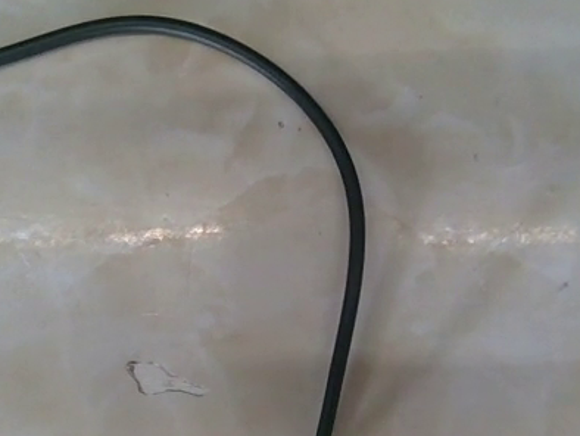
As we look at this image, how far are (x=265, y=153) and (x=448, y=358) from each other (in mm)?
57

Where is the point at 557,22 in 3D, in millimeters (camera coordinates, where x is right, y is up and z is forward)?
(54, 39, 117)

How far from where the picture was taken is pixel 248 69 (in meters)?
0.12

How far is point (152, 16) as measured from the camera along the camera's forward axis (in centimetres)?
12.0

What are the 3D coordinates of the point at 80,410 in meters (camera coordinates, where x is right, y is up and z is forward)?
(-0.045, -0.041, 0.122)

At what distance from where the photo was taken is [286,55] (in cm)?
11.9

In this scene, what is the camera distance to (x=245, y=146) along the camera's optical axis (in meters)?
0.12

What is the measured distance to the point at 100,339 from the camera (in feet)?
0.40

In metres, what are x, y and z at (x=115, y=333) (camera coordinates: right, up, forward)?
(-0.037, -0.024, 0.122)

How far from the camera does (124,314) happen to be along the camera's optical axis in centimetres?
12.1

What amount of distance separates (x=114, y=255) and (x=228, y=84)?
0.138 ft

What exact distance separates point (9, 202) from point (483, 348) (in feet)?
0.34

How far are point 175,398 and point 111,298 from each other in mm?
25

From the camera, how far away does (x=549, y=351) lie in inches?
4.66

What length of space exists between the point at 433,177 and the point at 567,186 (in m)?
0.03

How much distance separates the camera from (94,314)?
12.2cm

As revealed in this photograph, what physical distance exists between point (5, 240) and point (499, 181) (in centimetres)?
10.3

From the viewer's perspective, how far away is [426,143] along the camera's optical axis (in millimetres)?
119
